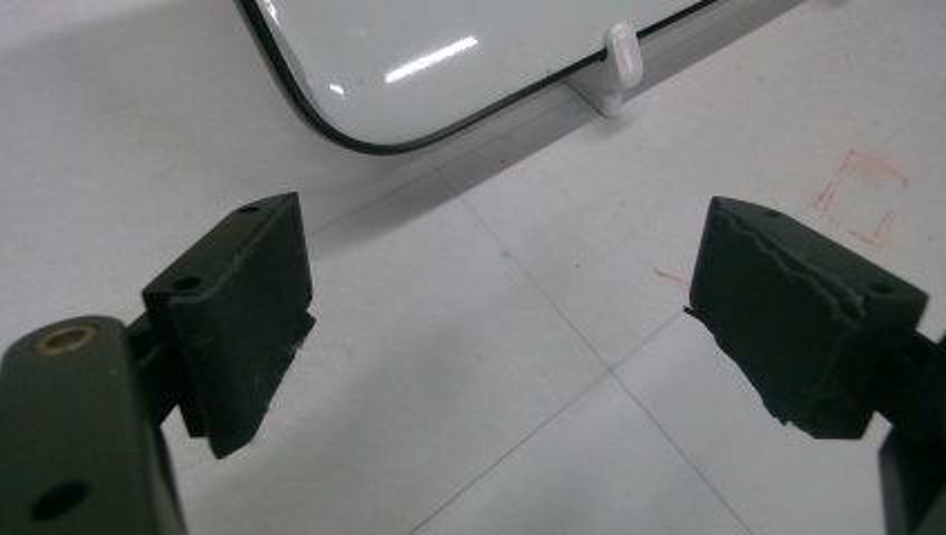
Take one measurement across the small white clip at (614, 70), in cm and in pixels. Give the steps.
Actual size ≈ 2.9 cm
Edge pixels: (589, 101), (638, 43)
Size in pixels = √((638 - 589)² + (101 - 43)²) = 76 px
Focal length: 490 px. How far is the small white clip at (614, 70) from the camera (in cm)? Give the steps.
Depth = focal length · actual size / size in pixels = 490 · 2.9 / 76 = 18.7 cm
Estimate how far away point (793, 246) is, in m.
0.076
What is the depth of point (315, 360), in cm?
14.1
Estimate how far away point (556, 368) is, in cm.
14.6
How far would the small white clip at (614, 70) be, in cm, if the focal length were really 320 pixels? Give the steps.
Depth = focal length · actual size / size in pixels = 320 · 2.9 / 76 = 12.2 cm
